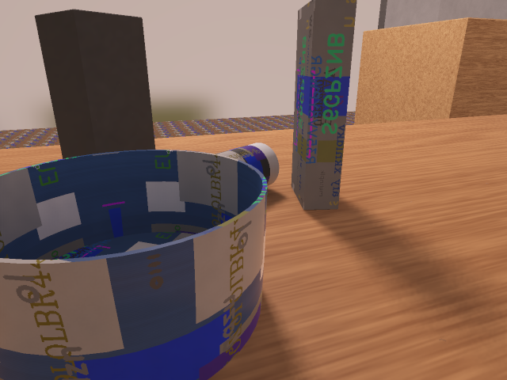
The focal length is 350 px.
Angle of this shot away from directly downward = 70°
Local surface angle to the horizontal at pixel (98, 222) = 88°
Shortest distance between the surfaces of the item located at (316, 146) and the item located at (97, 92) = 17.0 centimetres
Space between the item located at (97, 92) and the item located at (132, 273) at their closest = 14.2 centimetres
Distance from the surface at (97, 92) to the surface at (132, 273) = 28.9 centimetres
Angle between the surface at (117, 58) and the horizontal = 90°
